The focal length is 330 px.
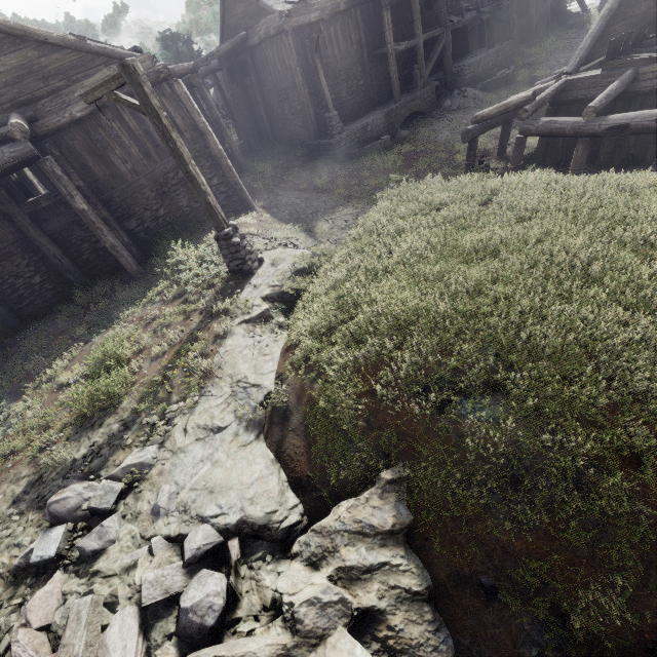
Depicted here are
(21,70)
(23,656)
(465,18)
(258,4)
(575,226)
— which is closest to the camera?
(23,656)

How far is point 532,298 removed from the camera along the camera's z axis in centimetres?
438

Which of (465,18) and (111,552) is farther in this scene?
(465,18)

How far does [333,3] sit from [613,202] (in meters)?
20.9

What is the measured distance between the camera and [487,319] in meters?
4.50

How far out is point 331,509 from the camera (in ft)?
14.4

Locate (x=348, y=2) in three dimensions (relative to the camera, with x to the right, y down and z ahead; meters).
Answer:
(1.12, -18.28, 18.42)

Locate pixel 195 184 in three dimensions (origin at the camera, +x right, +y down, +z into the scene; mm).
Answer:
(-3111, -3375, 7688)

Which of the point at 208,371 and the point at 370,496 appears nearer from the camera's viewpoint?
the point at 370,496

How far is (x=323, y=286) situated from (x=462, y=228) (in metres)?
2.79

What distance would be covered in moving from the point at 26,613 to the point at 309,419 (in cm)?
400

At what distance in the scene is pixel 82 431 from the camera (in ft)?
20.3

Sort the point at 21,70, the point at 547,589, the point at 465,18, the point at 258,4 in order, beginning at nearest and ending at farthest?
1. the point at 547,589
2. the point at 21,70
3. the point at 258,4
4. the point at 465,18

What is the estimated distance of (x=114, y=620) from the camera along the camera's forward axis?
146 inches

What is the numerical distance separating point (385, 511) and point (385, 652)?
1.31 m

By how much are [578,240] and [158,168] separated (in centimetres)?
1333

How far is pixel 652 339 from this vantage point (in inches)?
144

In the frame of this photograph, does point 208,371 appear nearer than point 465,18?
Yes

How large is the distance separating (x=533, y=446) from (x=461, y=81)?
26337mm

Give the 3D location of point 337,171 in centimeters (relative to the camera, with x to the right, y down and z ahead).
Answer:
(49, -885, 1856)

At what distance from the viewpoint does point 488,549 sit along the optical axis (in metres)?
3.55

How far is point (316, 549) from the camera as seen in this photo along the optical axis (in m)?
3.98

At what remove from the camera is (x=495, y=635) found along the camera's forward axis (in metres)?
3.36
